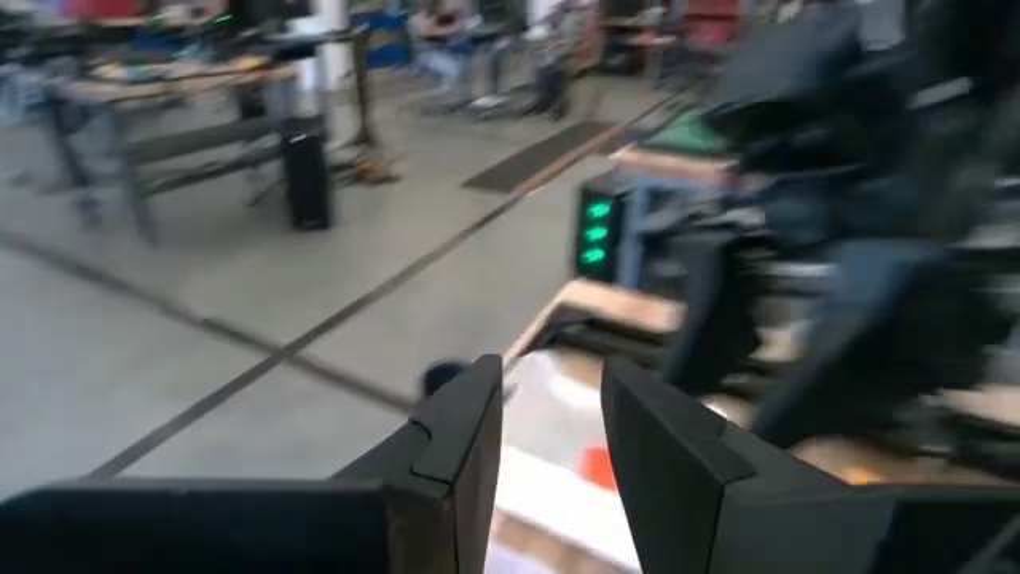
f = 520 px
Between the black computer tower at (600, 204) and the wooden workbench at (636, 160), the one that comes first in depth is the wooden workbench.
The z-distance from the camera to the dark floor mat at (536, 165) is 428.3 centimetres.
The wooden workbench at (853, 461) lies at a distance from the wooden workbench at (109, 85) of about 347.1 centimetres.
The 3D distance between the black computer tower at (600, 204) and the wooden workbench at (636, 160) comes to 86.3 centimetres.
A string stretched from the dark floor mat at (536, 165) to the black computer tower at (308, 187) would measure 191.4 centimetres.
